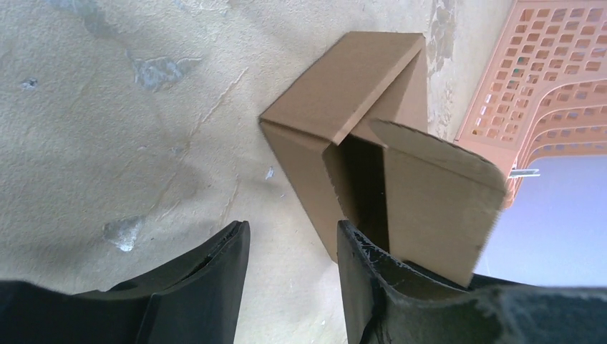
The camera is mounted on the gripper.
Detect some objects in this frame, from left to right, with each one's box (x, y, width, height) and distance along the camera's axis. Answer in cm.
- brown cardboard box: [261, 32, 244, 253]; 19.5 cm
- pink plastic basket: [455, 0, 152, 176]; 44.3 cm

